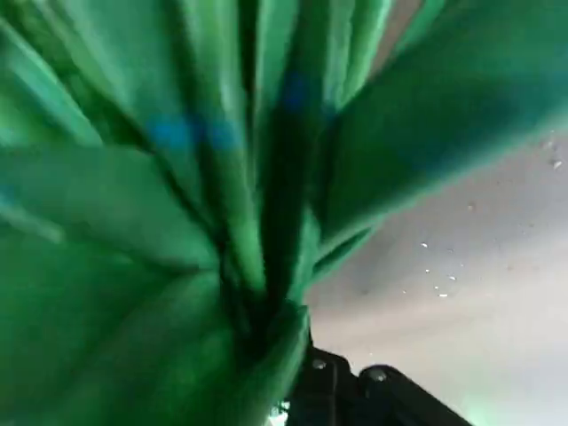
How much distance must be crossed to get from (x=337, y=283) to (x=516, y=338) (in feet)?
0.414

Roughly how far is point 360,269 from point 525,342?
5.12 inches

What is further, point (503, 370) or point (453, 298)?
point (503, 370)

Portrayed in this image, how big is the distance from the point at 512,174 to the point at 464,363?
0.499 feet

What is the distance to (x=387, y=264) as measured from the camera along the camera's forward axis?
0.161m

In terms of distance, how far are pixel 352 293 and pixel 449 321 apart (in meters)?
0.064

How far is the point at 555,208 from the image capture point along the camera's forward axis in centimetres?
14.0

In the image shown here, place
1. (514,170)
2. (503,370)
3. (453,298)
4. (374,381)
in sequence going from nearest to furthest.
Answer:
1. (374,381)
2. (514,170)
3. (453,298)
4. (503,370)

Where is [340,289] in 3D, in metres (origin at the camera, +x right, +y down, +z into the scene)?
(0.027, 0.037, 0.173)

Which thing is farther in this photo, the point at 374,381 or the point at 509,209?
the point at 509,209

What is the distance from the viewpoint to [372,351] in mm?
214

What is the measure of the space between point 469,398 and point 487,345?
0.267 feet

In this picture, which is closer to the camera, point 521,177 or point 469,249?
point 521,177

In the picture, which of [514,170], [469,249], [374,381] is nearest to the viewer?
[374,381]

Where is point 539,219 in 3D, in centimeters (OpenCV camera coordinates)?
(10.7, 0.1, 14.4)

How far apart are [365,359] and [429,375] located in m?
0.054

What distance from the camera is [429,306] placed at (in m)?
0.184

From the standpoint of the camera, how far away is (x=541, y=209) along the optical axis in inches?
5.52

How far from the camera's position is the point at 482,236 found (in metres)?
0.150

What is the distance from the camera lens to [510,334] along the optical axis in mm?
203

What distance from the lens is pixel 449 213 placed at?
0.464 ft

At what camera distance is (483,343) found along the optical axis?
0.209 metres

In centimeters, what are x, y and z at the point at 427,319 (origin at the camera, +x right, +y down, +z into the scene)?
(7.9, 5.7, 19.1)
